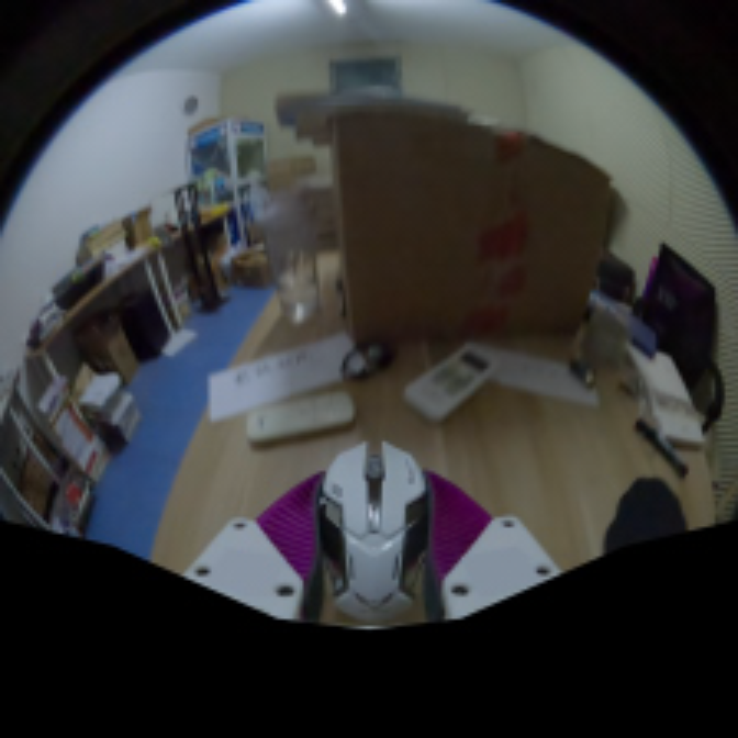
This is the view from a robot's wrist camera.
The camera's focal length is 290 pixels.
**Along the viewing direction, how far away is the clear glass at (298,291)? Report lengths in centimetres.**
approximately 45.2 centimetres

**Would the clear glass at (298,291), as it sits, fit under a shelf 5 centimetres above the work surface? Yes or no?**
no

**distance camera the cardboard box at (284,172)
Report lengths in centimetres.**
approximately 242.5 centimetres

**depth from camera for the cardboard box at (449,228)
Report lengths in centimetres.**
approximately 30.3 centimetres

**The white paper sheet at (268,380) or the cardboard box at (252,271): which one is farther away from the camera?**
the cardboard box

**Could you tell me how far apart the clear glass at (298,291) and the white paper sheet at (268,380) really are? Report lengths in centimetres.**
approximately 16.6 centimetres

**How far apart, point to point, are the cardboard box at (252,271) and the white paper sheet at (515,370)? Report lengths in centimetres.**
approximately 249.2 centimetres

